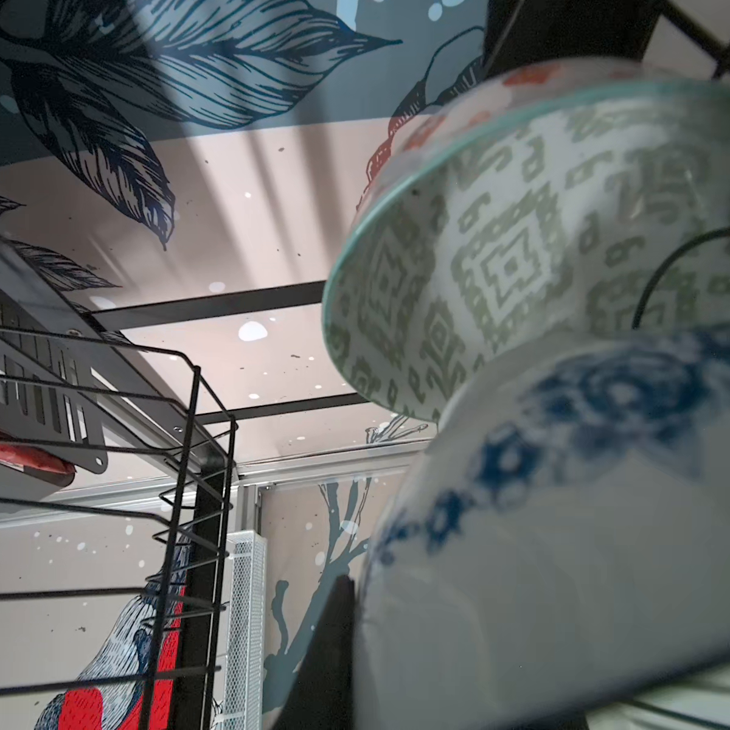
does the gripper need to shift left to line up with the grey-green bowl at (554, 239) No.
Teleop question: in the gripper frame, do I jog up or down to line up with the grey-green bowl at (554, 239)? Up.
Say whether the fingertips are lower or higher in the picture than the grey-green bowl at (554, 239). Lower.
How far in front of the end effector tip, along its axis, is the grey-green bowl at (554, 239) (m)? Roughly 0.086 m.
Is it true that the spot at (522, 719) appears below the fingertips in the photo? Yes.
